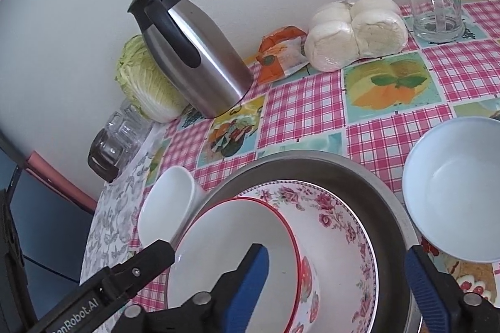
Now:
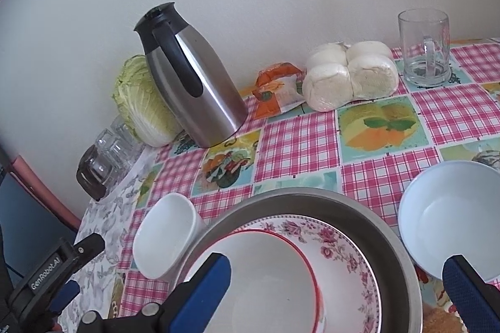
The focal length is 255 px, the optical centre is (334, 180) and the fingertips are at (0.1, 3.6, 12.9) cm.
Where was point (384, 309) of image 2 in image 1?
[383, 286]
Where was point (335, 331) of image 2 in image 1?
[331, 309]
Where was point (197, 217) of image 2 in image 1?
[196, 189]
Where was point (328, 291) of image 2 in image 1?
[326, 264]
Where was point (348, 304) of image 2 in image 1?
[346, 278]
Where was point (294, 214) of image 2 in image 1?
[292, 179]
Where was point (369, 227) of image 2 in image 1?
[371, 193]
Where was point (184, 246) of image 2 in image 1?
[183, 219]
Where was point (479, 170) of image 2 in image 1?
[496, 128]
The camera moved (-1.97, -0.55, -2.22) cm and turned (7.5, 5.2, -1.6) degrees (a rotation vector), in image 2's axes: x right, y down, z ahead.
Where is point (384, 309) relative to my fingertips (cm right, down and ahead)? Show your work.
Match in image 1: (383, 286)
Lens distortion: too large to triangulate
Depth ≈ 15.8 cm
Right of the camera ≈ 3.5 cm
Down from the camera ≈ 8.9 cm
From the fingertips = (right, down, depth) − fingertips = (3.5, 8.9, 15.8) − (0.1, 3.6, 12.9) = (3.4, 5.3, 2.9) cm
Between the fingers? no
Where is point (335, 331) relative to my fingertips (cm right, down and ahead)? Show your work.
Match in image 1: (331, 309)
Lens distortion: large, but it mostly cancels out here
With the camera's turn undone = (331, 309) rotated by (-7.5, -5.2, 1.6) degrees = (302, 355)
Parallax in x = 302 − 335 = -33 px
Pixels from centre = 302 − 334 = -32 px
Depth = (focal length × move right − pixels from centre × move ahead) / parallax = (255 × (-1.97) − (-32) × (-2.22)) / (-33) = (-502.35 − 71.04) / (-33) = -573.39 / (-33) = 17.4 cm
Right of the camera ≈ 0.0 cm
Down from the camera ≈ 11.8 cm
From the fingertips = (right, down, depth) − fingertips = (0.0, 11.8, 17.4) − (0.1, 3.6, 12.9) = (-0.1, 8.2, 4.5) cm
Between the fingers? no
